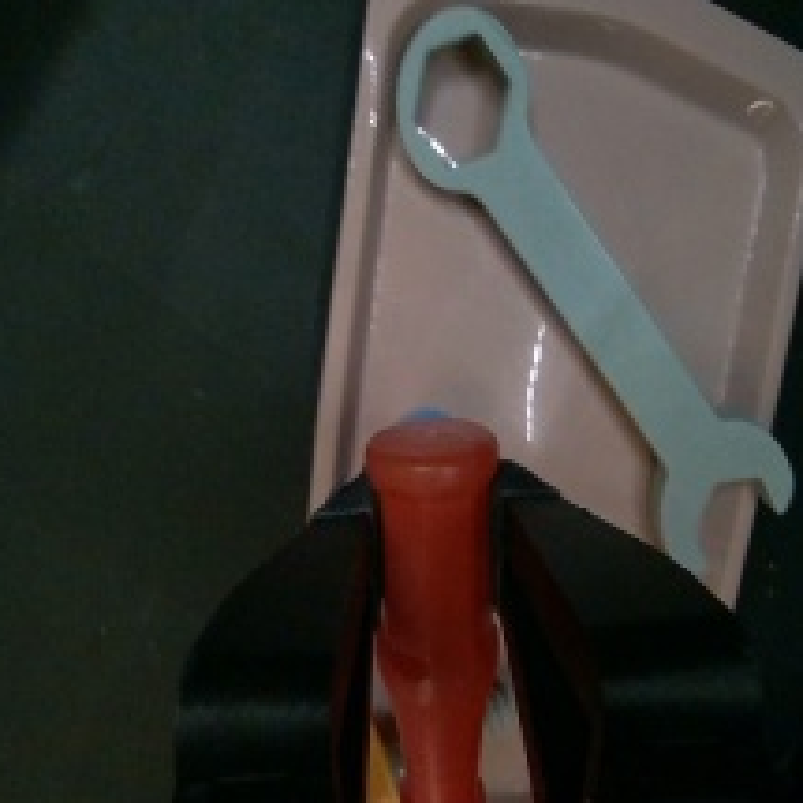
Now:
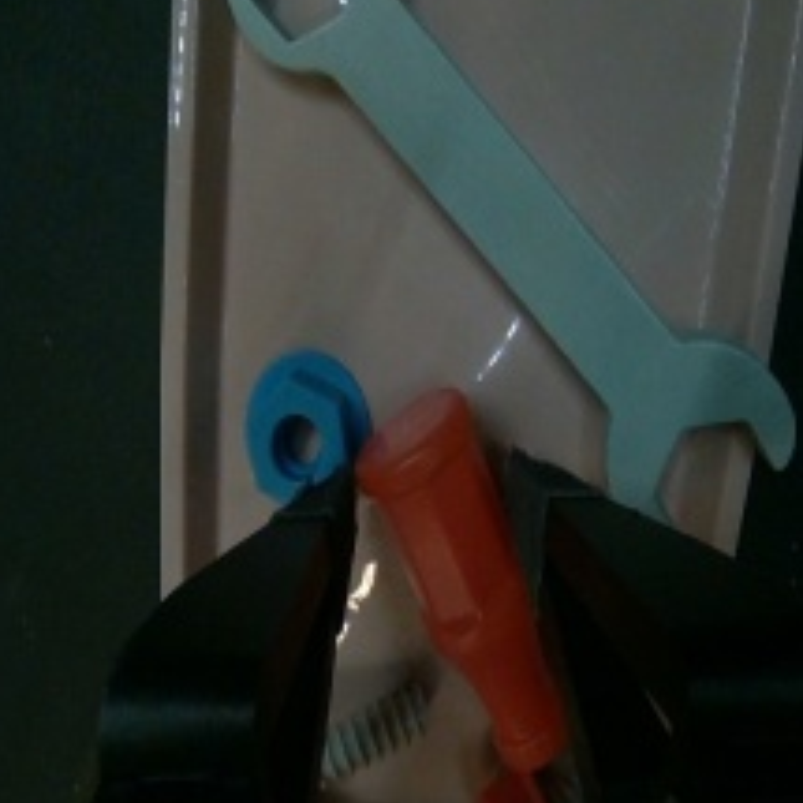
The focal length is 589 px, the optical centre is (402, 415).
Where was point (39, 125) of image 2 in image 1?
[206, 190]
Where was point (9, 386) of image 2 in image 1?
[155, 411]
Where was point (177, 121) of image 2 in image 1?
[354, 209]
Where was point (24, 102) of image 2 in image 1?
[194, 170]
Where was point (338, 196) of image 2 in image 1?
[464, 275]
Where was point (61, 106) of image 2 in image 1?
[229, 177]
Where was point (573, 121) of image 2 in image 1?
[638, 237]
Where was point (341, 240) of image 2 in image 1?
[464, 309]
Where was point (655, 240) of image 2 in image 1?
[687, 326]
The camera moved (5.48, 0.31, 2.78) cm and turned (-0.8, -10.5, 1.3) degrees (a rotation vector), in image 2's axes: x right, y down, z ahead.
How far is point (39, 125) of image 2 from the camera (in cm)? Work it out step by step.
In image 1: (206, 190)
Lens distortion: small, but non-square pixels can throw off triangulation
Estimated depth: about 12.3 cm
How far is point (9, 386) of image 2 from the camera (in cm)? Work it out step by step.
In image 1: (155, 411)
Lens distortion: small
Corrected for the turn = (155, 411) rotated by (0.8, 10.5, -1.3) degrees = (274, 407)
Parallax in x = 274 - 9 = 265 px
Pixels from centre = 274 - 402 = -128 px
Depth = (focal length * move right - pixels from centre * move ahead) / parallax = (589 * 5.48 - (-128) * 2.78) / 265 = (3227.72 - (-355.84)) / 265 = 3583.56 / 265 = 13.5 cm
